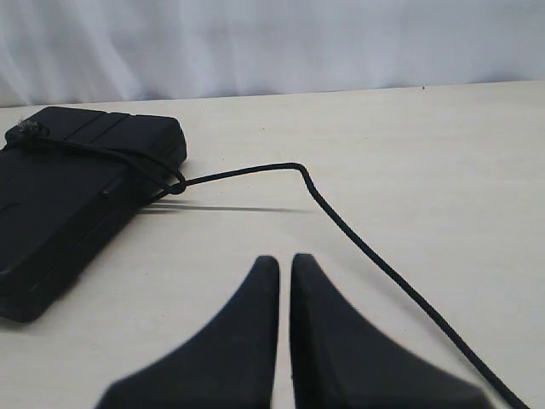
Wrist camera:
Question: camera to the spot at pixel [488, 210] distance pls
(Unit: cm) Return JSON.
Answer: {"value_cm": 42.0}

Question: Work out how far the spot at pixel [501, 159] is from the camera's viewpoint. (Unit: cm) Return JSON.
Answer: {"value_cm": 49.3}

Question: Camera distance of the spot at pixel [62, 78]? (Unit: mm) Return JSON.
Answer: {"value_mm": 749}

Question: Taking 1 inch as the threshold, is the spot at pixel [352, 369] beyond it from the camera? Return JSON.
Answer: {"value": true}

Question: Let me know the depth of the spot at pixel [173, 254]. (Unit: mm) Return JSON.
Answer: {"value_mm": 408}

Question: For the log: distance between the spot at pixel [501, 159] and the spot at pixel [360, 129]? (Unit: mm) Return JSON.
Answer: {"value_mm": 178}

